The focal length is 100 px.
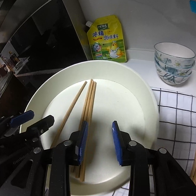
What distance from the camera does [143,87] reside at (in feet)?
0.56

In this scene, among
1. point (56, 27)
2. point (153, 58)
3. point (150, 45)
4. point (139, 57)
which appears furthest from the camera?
point (139, 57)

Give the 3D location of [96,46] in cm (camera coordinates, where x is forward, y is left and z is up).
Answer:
(32.4, 0.5, 18.2)

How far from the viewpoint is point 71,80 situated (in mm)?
284

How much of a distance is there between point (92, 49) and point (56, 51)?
0.14 m

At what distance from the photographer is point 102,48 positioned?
323 millimetres

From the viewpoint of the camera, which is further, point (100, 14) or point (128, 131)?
point (100, 14)

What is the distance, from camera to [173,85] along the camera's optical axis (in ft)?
0.75

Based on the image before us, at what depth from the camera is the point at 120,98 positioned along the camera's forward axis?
0.22m

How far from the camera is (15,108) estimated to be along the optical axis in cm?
24.0

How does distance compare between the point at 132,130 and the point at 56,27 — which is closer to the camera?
the point at 132,130

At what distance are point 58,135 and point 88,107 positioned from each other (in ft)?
0.31

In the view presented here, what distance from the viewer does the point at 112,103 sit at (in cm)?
22.2

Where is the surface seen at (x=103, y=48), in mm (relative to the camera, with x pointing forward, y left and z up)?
(322, -18, 173)

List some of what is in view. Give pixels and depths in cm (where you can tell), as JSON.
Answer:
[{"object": "large cream plate", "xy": [145, 107], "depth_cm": 17.3}, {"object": "checked cloth", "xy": [188, 114]}]

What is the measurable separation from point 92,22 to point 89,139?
1.157 feet

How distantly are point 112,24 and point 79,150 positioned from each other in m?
0.34

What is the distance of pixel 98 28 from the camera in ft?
0.92
